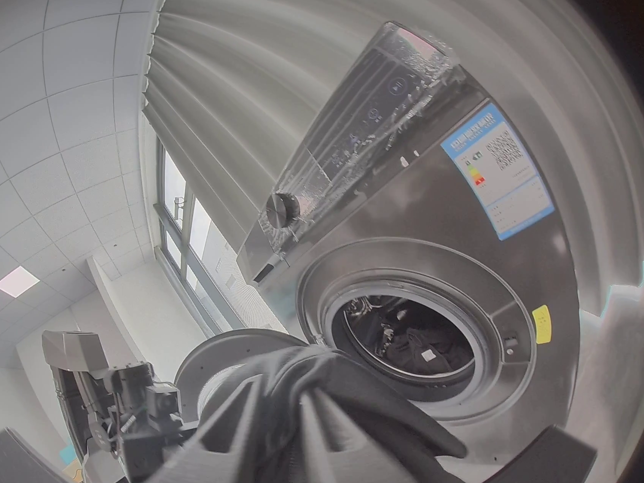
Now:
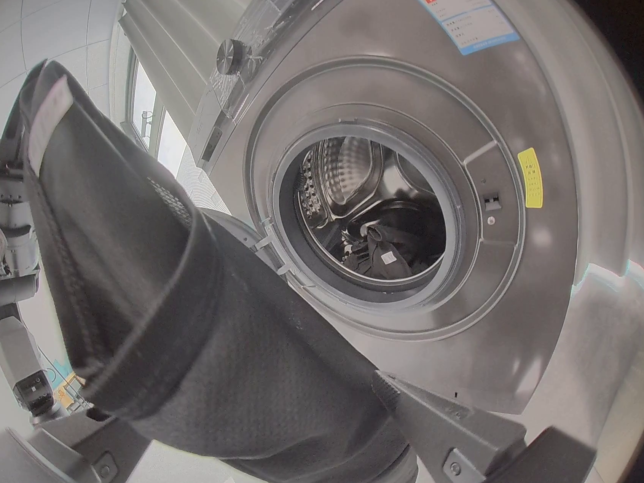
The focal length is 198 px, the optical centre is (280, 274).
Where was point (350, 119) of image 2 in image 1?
[396, 283]
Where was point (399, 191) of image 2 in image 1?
hidden
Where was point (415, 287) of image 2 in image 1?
[453, 385]
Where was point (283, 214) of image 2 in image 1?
[334, 334]
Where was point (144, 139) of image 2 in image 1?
[177, 222]
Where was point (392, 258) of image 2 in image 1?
[432, 355]
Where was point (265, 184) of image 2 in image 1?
[317, 312]
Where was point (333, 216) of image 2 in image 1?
[371, 306]
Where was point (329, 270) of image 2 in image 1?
[376, 371]
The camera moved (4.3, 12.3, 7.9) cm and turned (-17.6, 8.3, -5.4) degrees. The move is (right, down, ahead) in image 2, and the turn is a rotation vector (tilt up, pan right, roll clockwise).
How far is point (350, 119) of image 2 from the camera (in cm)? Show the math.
Match in image 1: (396, 283)
Lens distortion: too large to triangulate
Depth ≈ 18.2 cm
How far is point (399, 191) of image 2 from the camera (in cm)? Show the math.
Match in image 1: hidden, so can't triangulate
Depth ≈ 42.9 cm
